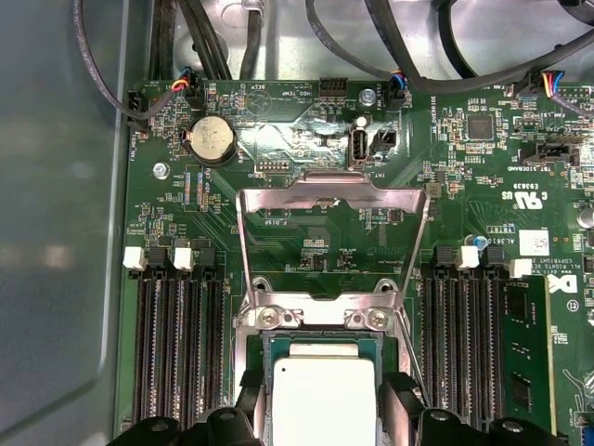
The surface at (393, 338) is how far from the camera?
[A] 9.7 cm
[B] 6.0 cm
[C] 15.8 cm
C
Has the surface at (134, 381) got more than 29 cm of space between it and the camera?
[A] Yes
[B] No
B
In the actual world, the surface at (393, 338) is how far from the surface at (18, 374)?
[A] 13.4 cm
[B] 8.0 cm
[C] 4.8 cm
A
